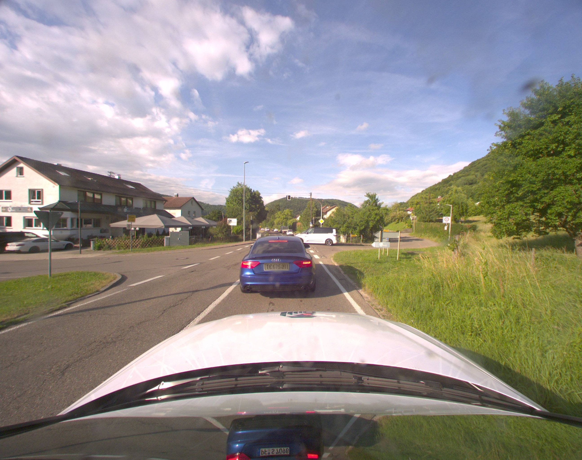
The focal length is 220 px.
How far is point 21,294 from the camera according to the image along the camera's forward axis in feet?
21.1

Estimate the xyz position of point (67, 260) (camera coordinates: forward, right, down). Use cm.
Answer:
(1556, -1630, 226)

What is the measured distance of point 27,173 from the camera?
2489cm

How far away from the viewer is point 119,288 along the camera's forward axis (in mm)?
6326

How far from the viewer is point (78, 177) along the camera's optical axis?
28839mm

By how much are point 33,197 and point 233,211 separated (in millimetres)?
35383

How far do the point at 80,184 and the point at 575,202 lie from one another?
138 ft

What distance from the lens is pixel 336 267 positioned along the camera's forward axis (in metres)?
8.78

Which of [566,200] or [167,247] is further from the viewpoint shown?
[167,247]

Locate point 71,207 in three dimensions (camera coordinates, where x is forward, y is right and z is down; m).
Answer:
(24.84, -25.48, -2.36)

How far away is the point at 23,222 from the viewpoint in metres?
25.1

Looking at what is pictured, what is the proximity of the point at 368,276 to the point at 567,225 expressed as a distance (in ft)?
34.2

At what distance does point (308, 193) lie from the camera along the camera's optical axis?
51266 millimetres

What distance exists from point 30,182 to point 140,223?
46.3 feet

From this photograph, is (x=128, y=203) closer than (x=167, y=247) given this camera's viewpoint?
No

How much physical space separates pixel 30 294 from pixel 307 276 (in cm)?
807

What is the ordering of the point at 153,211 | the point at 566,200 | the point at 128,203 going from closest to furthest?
the point at 566,200 < the point at 128,203 < the point at 153,211

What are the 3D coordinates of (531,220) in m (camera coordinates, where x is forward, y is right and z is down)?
(10.61, 11.50, -0.42)

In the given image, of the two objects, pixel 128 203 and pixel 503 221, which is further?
pixel 128 203

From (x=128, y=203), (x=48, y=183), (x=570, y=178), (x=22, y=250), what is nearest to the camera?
(x=570, y=178)

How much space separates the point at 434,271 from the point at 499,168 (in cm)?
800

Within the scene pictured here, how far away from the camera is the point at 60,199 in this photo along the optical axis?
963 inches

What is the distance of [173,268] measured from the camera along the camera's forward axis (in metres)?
9.69
